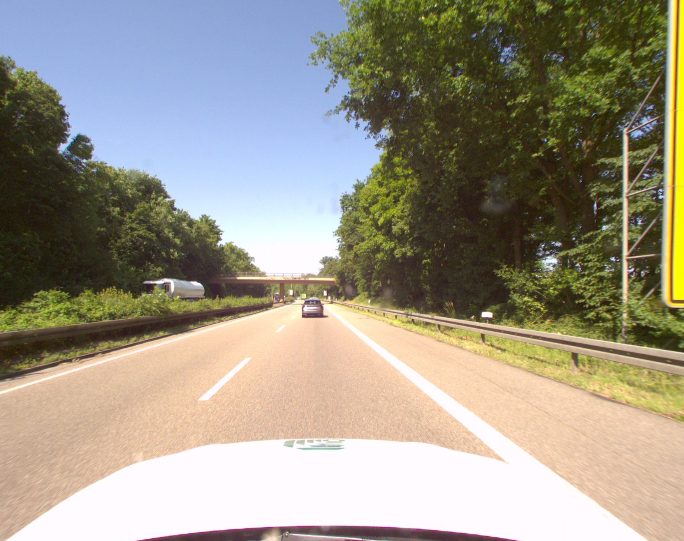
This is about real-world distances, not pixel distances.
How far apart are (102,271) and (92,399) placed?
40.3 meters

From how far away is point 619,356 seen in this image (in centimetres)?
643

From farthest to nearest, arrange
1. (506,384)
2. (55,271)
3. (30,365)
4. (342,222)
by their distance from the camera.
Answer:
(342,222)
(55,271)
(30,365)
(506,384)

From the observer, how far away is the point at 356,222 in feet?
145

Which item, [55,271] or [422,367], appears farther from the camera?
[55,271]

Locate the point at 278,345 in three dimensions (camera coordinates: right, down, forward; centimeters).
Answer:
(-213, 243, 1202)

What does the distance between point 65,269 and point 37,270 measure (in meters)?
2.19

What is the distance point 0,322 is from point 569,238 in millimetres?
18358

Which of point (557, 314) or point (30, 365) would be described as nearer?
point (30, 365)

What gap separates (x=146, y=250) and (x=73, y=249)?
890 inches

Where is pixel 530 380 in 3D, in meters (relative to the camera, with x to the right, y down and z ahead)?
(3.34, 1.96, 7.00)

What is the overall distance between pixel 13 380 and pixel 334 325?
15.1m

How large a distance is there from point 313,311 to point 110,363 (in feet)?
64.0

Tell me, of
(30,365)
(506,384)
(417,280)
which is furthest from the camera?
(417,280)

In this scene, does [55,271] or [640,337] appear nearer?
[640,337]

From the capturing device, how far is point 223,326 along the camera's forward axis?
2053cm

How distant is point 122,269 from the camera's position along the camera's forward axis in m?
46.4

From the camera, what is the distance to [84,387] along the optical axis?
6.19 metres

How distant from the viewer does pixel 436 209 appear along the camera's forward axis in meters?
21.0

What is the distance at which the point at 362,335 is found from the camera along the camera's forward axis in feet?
49.9

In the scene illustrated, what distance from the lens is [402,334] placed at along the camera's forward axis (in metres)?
15.7

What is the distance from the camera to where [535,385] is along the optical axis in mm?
6589

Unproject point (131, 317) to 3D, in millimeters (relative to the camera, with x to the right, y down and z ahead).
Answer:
(-7970, 1761, 13483)
